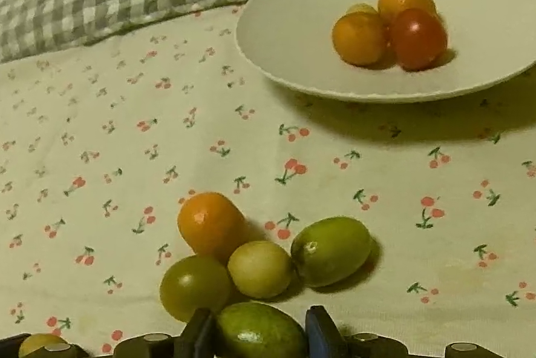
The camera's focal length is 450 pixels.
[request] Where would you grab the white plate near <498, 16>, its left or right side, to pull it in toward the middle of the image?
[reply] left
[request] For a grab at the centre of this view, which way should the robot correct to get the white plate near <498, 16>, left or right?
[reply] right
